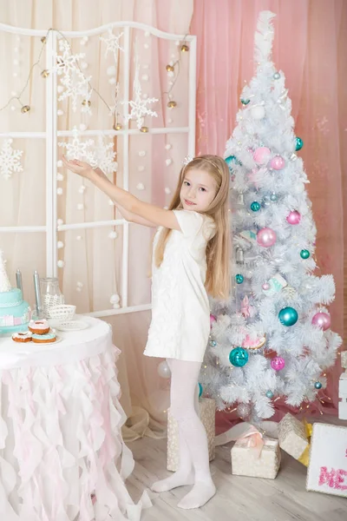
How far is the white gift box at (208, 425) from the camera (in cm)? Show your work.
Endpoints: (213, 400), (168, 470)
Actual span ~ 36.1 cm
Span in pixels = sqrt((213 - 168)**2 + (470 - 400)**2) = 83 px
Focal length ~ 720 px
Depth = focal length * actual span / span in pixels = 720 * 36.1 / 83 = 313.2 cm
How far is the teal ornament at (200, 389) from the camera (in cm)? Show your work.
Endpoints: (199, 382), (200, 397)
Actual span ~ 6.5 cm
Span in pixels = sqrt((200 - 199)**2 + (397 - 382)**2) = 15 px
Depth = focal length * actual span / span in pixels = 720 * 6.5 / 15 = 312.0 cm
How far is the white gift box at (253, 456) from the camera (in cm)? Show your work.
Endpoints: (230, 458), (281, 458)
Actual span ~ 21.5 cm
Span in pixels = 281 - 230 = 51 px
Depth = focal length * actual span / span in pixels = 720 * 21.5 / 51 = 303.5 cm
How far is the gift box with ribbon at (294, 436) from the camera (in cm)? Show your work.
Endpoints: (288, 413), (307, 466)
Actual span ~ 23.9 cm
Span in pixels = sqrt((307 - 288)**2 + (466 - 413)**2) = 56 px
Depth = focal length * actual span / span in pixels = 720 * 23.9 / 56 = 307.3 cm
